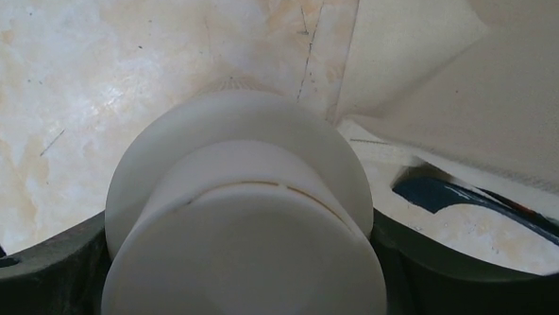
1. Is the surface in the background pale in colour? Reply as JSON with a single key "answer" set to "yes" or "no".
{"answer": "yes"}
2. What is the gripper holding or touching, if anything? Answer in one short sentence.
The gripper appears to be holding a white, rounded, cup-like object.
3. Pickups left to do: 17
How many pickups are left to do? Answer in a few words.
17 pickups
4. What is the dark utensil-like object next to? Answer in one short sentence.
The dark utensil-like object is next to the pale sheet of cloth or paper.
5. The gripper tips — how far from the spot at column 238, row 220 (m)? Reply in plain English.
0.081 metres from the fingertips.
